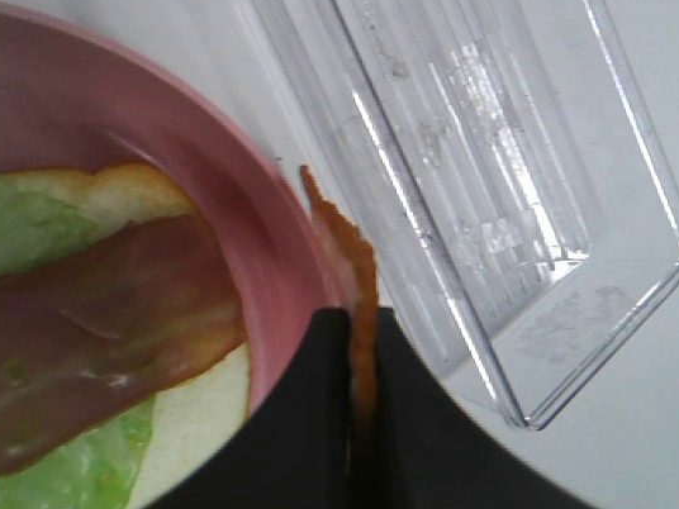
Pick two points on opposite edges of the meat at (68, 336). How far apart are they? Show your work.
Real span ≈ 4.1 cm
Endpoints: (40, 267), (103, 420)
Span in the image = √((103 - 40)² + (420 - 267)²) = 165 px
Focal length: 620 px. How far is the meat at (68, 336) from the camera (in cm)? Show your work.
Depth = focal length × real span / span in the image = 620 × 4.1 / 165 = 15.4 cm
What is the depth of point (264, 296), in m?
0.21
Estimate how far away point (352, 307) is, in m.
0.12
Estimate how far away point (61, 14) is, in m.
0.20
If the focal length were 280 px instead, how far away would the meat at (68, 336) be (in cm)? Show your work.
Depth = focal length × real span / span in the image = 280 × 4.1 / 165 = 7.0 cm
